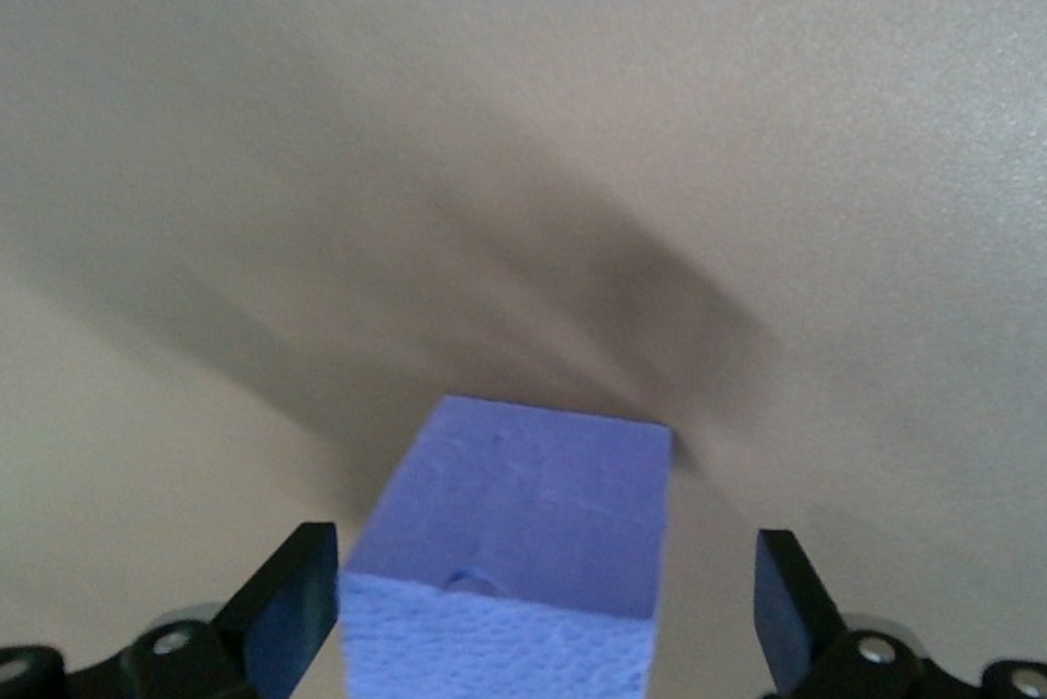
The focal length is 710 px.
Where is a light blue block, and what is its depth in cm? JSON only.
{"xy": [499, 586], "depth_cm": 12.9}
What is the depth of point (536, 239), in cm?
16.0
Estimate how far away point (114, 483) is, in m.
0.210
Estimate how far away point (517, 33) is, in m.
0.143
